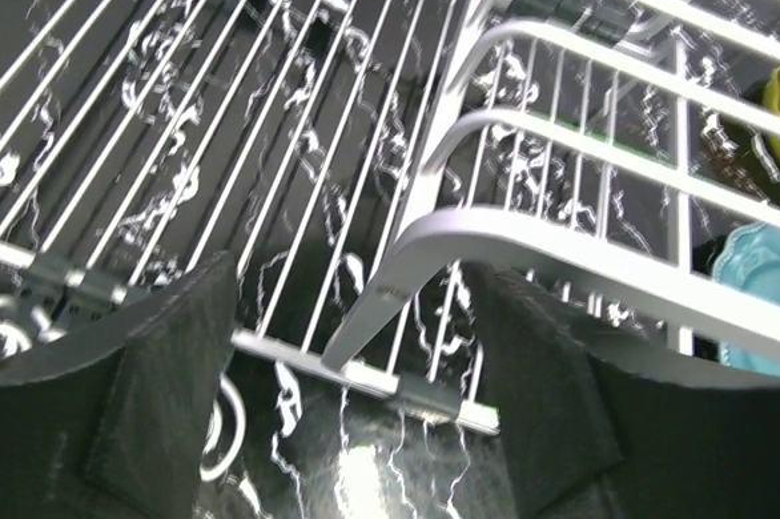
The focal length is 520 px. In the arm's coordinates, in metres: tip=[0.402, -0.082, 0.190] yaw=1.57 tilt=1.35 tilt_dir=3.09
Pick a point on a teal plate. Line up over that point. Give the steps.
Teal plate: pixel (751, 265)
Spot straight below the gripper: (308, 349)
Offset right in the image: about 0.344 m
Offset up in the image: about 0.090 m
Image right, in the arm's axes = (cos(yaw), sin(yaw)) = (cos(1.57), sin(1.57)) = (0.001, 1.000)
Image up, in the arm's axes = (-sin(yaw), cos(yaw)) = (-1.000, 0.001)
Move = offset right * image right + offset up * image up = 0.344 * (0.001, 1.000) + 0.090 * (-1.000, 0.001) = (-0.090, 0.344) m
Goal = tip + move = (0.402, -0.082) + (-0.090, 0.344) = (0.312, 0.262) m
Distance to move = sqrt((-0.090)^2 + 0.344^2) = 0.356 m
Lined up before the move (within 0.02 m)? 0.356 >= 0.02, so no
